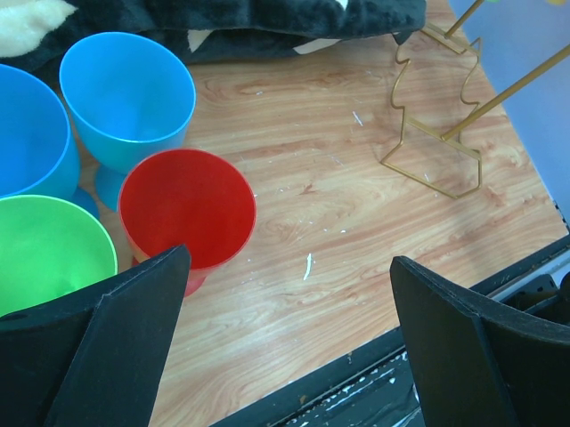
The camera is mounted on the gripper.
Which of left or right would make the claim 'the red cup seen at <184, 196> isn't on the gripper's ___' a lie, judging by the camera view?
left
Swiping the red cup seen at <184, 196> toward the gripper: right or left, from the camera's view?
right
